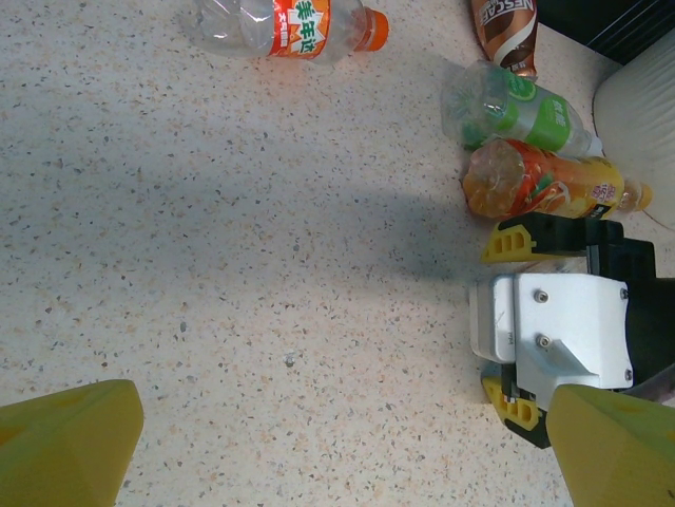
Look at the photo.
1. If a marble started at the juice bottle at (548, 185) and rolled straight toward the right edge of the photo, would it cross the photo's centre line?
no
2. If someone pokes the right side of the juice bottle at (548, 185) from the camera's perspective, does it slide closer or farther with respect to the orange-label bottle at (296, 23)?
closer
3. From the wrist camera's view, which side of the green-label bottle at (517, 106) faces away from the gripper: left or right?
right
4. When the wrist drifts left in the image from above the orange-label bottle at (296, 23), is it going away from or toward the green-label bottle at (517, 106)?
away from
